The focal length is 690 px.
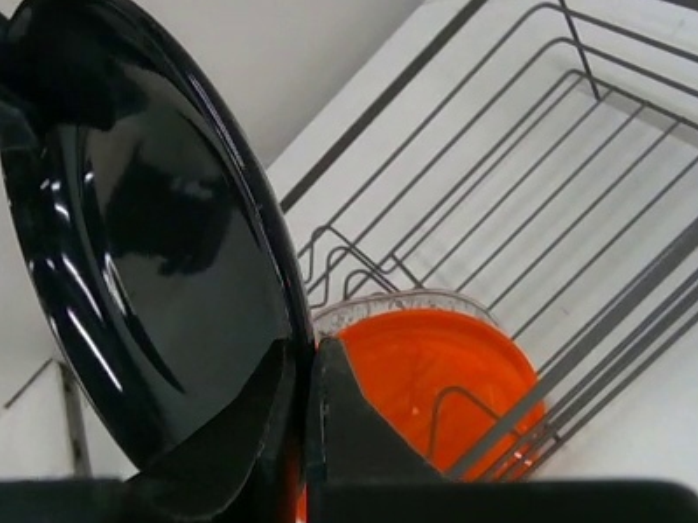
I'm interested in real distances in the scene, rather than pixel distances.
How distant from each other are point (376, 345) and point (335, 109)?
1.404 ft

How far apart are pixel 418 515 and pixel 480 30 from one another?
657 millimetres

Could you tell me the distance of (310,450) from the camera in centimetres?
8.8

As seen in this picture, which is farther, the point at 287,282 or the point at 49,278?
the point at 49,278

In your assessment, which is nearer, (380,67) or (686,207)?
(686,207)

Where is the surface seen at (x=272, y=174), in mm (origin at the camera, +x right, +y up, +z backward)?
(-83, 94, -742)

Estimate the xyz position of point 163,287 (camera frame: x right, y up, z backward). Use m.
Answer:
(-0.054, -0.008, -0.199)

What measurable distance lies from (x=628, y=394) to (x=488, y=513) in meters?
0.39

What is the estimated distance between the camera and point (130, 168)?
19.2cm

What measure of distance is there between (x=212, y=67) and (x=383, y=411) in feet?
1.60

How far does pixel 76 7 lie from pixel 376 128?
0.51 m

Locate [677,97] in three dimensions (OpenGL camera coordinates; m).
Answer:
(0.221, 0.110, -0.465)

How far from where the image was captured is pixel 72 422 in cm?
74.0

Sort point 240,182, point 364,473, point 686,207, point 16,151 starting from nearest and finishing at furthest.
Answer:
point 364,473
point 240,182
point 16,151
point 686,207

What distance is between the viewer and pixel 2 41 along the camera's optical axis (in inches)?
7.92

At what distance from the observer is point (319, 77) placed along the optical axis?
77.8 cm

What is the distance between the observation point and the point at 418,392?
1.175 ft

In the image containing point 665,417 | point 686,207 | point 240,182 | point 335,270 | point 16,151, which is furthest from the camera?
point 335,270

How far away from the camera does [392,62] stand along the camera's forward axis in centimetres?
70.4

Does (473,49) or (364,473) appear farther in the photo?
(473,49)

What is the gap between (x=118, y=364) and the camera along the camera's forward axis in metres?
0.22

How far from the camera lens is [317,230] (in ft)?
2.07

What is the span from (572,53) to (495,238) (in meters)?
0.17
